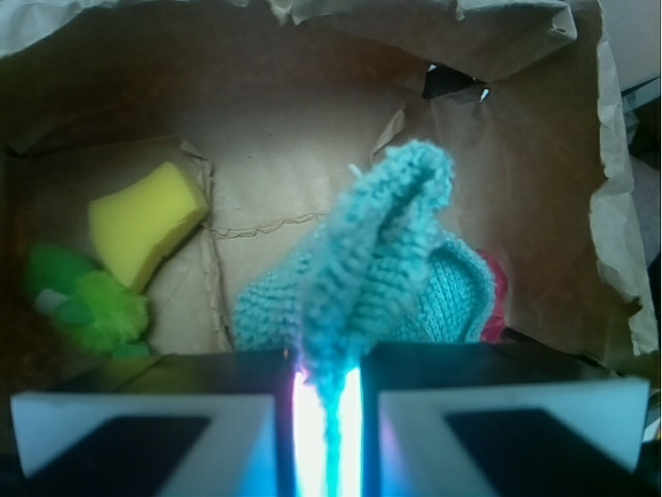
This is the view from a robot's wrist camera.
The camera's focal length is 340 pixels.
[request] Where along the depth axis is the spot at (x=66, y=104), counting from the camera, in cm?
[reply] 15.8 centimeters
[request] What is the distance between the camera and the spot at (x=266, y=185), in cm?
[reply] 20.6 centimeters
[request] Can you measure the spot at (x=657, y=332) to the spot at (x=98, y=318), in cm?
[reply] 22.1 centimeters
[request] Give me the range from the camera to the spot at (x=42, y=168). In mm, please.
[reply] 178 millimeters
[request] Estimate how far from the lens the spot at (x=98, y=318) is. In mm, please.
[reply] 151 millimeters
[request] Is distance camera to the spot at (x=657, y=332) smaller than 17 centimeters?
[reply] Yes
